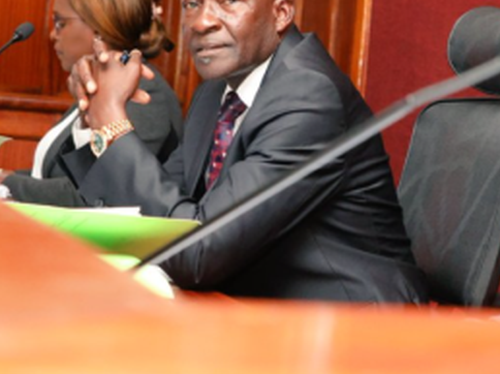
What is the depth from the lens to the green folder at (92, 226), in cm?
172.0
